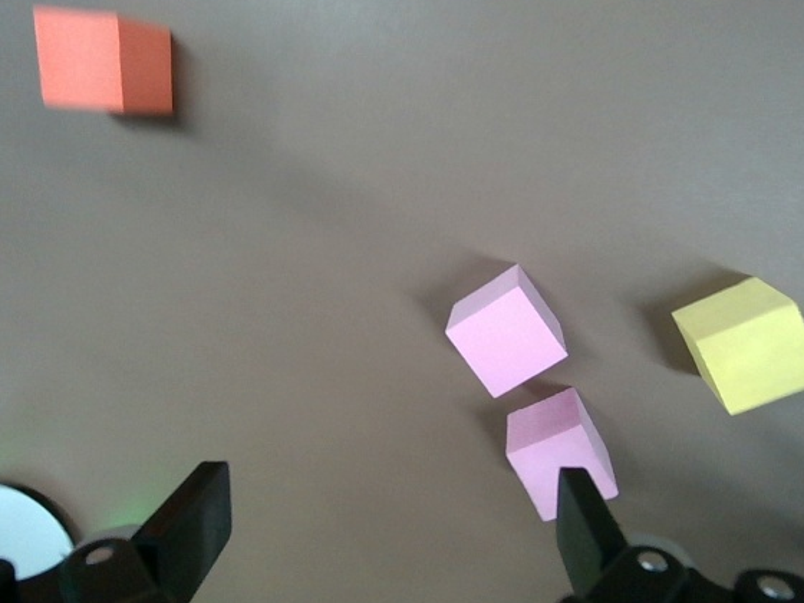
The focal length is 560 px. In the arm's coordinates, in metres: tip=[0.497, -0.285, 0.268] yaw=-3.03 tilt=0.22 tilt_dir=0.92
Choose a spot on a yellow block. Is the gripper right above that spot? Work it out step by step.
Yellow block: pixel (748, 342)
Spot straight below the gripper: (470, 274)
Error right in the image ≈ 0.184 m
Error up in the image ≈ -0.028 m
Image right, in the arm's axes = (cos(yaw), sin(yaw)) = (cos(-3.03), sin(-3.03)) = (-0.994, -0.111)
Image up, in the arm's axes = (-sin(yaw), cos(yaw)) = (0.111, -0.994)
Move = error right × image right + error up × image up = 0.184 × (-0.994, -0.111) + (-0.028) × (0.111, -0.994) = (-0.186, 0.007) m
New position = tip + move = (0.497, -0.285) + (-0.186, 0.007) = (0.311, -0.278) m
Distance to move = √((-0.186)² + 0.007²) = 0.186 m
Lined up (within 0.02 m)? 0.186 ≥ 0.02, so no
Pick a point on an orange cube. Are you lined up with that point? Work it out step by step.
Orange cube: pixel (104, 59)
Spot straight below the gripper: (470, 274)
Error right in the image ≈ -0.243 m
Error up in the image ≈ 0.160 m
Image right, in the arm's axes = (cos(yaw), sin(yaw)) = (cos(-3.03), sin(-3.03)) = (-0.994, -0.111)
Image up, in the arm's axes = (-sin(yaw), cos(yaw)) = (0.111, -0.994)
Move = error right × image right + error up × image up = -0.243 × (-0.994, -0.111) + 0.160 × (0.111, -0.994) = (0.259, -0.132) m
New position = tip + move = (0.497, -0.285) + (0.259, -0.132) = (0.756, -0.417) m
Distance to move = √(0.259² + (-0.132)²) = 0.291 m
Lined up (within 0.02 m)? 0.291 ≥ 0.02, so no
